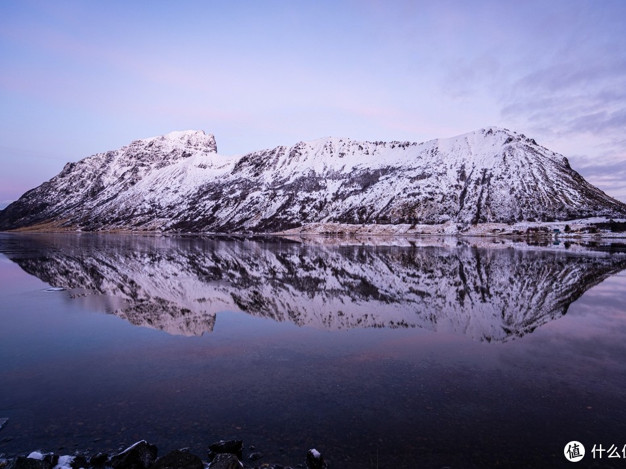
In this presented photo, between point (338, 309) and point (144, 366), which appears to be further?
point (338, 309)

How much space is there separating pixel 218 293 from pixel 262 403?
62.9 feet

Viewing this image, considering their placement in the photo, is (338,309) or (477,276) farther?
(477,276)

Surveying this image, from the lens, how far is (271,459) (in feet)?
29.6

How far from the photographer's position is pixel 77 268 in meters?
45.5

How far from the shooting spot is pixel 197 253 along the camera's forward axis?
68.3 meters

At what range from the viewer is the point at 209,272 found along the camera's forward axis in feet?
138

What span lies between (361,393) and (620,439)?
22.9 ft

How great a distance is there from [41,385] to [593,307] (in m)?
29.3

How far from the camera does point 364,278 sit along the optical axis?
122 feet

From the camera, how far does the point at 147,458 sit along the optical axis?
8823mm

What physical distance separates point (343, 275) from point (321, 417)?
93.8 feet

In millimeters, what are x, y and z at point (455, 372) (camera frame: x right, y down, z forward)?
(5348, 5190, 14085)

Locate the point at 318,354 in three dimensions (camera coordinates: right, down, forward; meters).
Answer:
(0.25, 5.22, 16.38)

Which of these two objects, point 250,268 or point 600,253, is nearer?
point 250,268

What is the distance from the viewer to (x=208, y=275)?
129ft

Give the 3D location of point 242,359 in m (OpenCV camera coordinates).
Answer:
(-2.91, 5.24, 15.86)

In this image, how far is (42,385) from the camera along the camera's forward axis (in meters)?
13.3

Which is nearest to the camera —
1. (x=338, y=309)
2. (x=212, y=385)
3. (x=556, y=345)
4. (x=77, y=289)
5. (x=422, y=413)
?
(x=422, y=413)

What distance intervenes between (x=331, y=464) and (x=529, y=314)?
1841cm

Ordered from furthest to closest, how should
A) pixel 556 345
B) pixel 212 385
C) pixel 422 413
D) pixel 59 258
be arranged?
pixel 59 258
pixel 556 345
pixel 212 385
pixel 422 413

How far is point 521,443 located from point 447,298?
18.2 metres

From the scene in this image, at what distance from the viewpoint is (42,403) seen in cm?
1197
